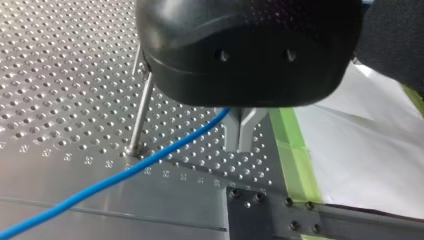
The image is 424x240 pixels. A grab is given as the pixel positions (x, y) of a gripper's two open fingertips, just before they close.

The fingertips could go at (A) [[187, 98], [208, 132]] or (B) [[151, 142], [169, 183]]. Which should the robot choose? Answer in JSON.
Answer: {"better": "B", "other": "misses"}

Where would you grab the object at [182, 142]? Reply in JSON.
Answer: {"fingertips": [[145, 141], [163, 189]]}

